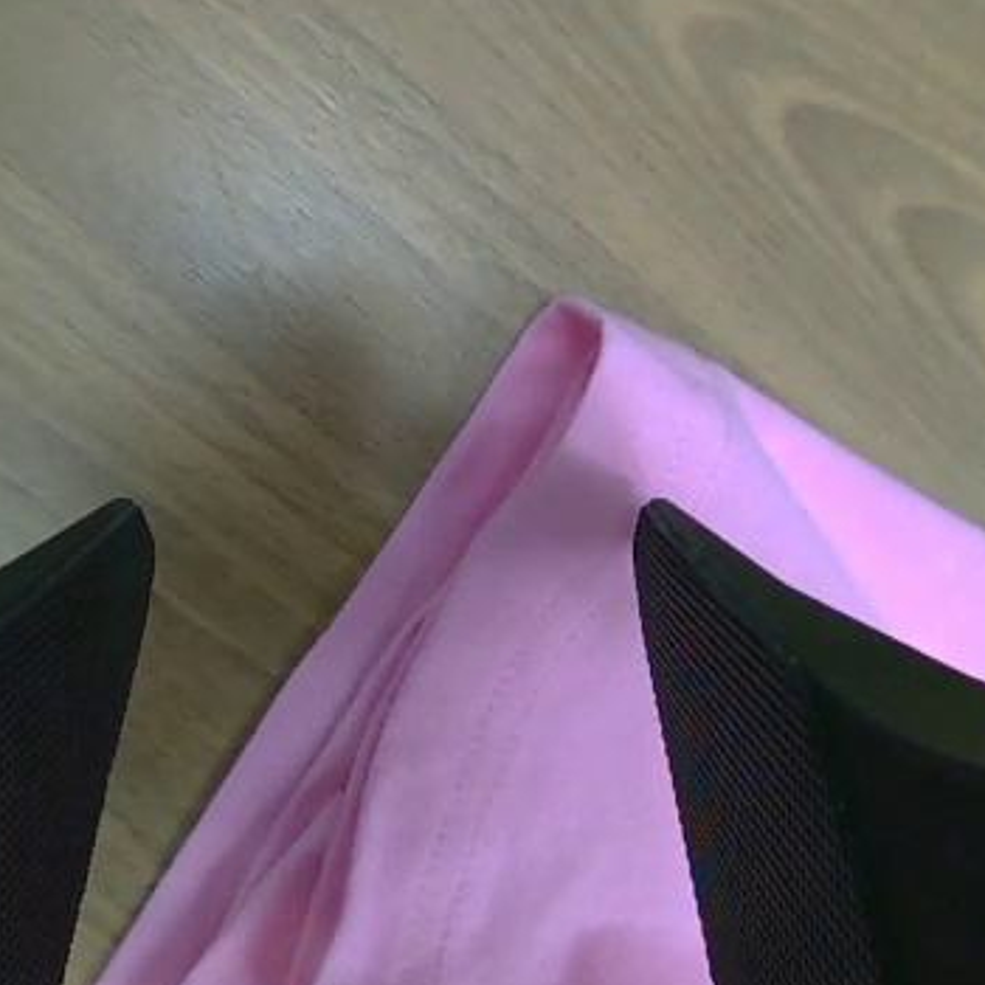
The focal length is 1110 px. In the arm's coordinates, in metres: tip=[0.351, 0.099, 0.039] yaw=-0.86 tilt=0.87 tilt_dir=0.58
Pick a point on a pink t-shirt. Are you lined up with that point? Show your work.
Pink t-shirt: pixel (434, 854)
Where the gripper would land if lowered vertically: (368, 504)
Offset right in the image ≈ 0.010 m
Offset up in the image ≈ -0.055 m
Image right, in the arm's axes = (cos(yaw), sin(yaw)) = (cos(-0.86), sin(-0.86)) = (0.652, -0.758)
Image up, in the arm's axes = (-sin(yaw), cos(yaw)) = (0.758, 0.652)
Move = offset right × image right + offset up × image up = 0.010 × (0.652, -0.758) + (-0.055) × (0.758, 0.652) = (-0.035, -0.043) m
Target = tip + move = (0.351, 0.099) + (-0.035, -0.043) = (0.316, 0.056) m
Length of the move = √((-0.035)² + (-0.043)²) = 0.055 m
Lined up (within 0.02 m)? 0.055 ≥ 0.02, so no
